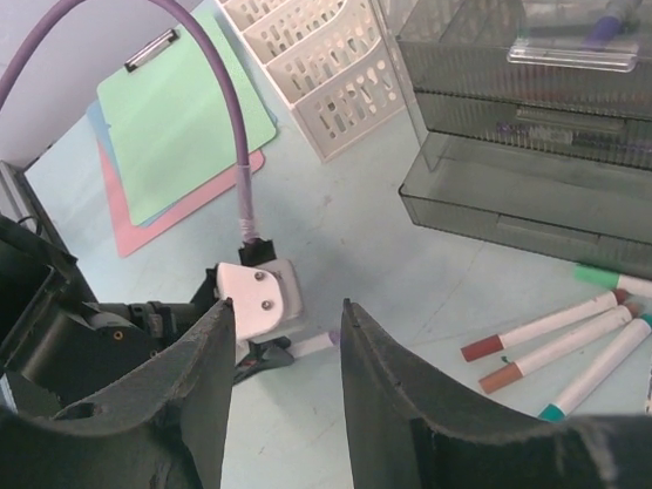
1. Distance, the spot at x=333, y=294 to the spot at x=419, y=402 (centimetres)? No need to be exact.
40 cm.
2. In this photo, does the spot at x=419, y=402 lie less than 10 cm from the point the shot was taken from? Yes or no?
Yes.
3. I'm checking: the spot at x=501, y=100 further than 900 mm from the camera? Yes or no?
No.
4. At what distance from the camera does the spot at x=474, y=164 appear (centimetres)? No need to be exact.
46 cm.
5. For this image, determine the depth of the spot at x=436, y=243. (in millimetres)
464 mm.
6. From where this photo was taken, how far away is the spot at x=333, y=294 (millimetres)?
477 mm.
